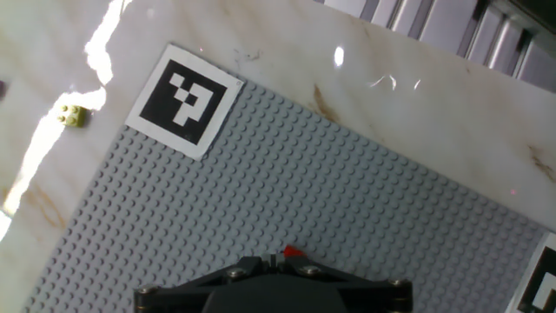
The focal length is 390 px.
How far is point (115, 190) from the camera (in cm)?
29.7
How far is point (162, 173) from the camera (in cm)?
29.7
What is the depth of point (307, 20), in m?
0.308
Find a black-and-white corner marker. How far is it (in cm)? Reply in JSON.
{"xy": [186, 99], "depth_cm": 30.1}
